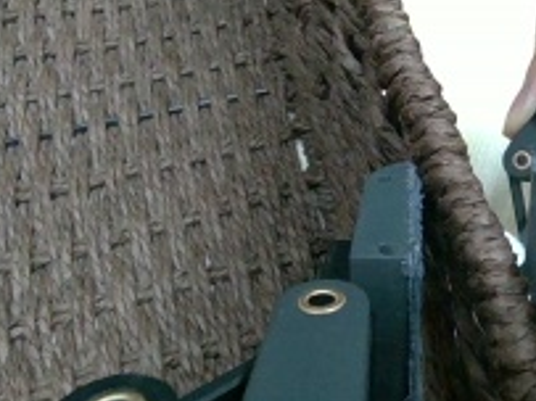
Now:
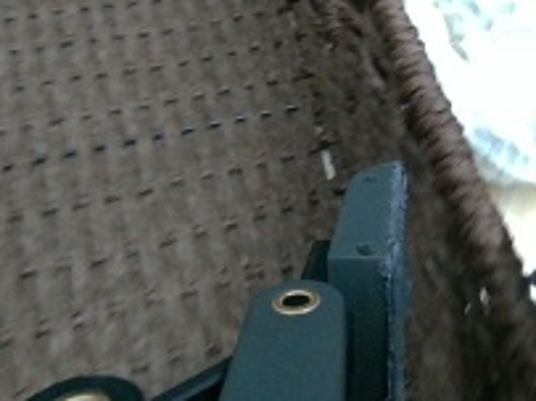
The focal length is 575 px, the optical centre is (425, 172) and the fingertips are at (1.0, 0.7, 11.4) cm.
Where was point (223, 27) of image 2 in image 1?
[186, 3]
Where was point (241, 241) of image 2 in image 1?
[205, 240]
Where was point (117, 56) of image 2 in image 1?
[67, 34]
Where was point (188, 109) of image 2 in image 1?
[146, 93]
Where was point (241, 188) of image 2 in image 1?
[205, 181]
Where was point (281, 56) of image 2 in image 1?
[250, 36]
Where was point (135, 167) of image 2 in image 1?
[86, 158]
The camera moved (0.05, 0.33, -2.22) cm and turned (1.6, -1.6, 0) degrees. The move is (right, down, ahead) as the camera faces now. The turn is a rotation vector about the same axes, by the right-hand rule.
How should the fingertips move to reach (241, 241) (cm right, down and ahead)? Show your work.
Same point in image 1: (205, 240)
Lens distortion: small
Without the rotation = (205, 240) rotated by (-1.6, 1.6, 0) degrees = (222, 256)
Shift in x = 222 - 241 = -19 px
Pixels from centre = 222 - 425 = -203 px
Depth = (focal length * move right - pixels from centre * move ahead) / shift = (575 * 0.05 - (-203) * (-2.22)) / (-19) = (28.75 - 450.66) / (-19) = -421.91 / (-19) = 22.2 cm
Right of the camera = (x - centre x) * depth / focal length = (241 - 425) * 22.2 / 575 = -7.1 cm
Down from the camera = (y - centre y) * depth / focal length = (241 - 172) * 22.2 / 575 = 2.7 cm
Offset = (right, down, depth) - fingertips = (-7.1, 2.7, 22.2) - (1.0, 0.7, 11.4) = (-8.1, 2.0, 10.8) cm
Between the fingers? no
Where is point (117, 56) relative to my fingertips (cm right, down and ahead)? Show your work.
Same point in image 1: (67, 34)
Lens distortion: small
Without the rotation = (67, 34) rotated by (-1.6, 1.6, 0) degrees = (91, 53)
Shift in x = 91 - 117 = -26 px
Pixels from centre = 91 - 425 = -334 px
Depth = (focal length * move right - pixels from centre * move ahead) / shift = (575 * 0.05 - (-334) * (-2.22)) / (-26) = (28.75 - 741.48) / (-26) = -712.73 / (-26) = 27.4 cm
Right of the camera = (x - centre x) * depth / focal length = (117 - 425) * 27.4 / 575 = -14.7 cm
Down from the camera = (y - centre y) * depth / focal length = (56 - 172) * 27.4 / 575 = -5.5 cm
Offset = (right, down, depth) - fingertips = (-14.7, -5.5, 27.4) - (1.0, 0.7, 11.4) = (-15.7, -6.2, 16.0) cm
Between the fingers? no
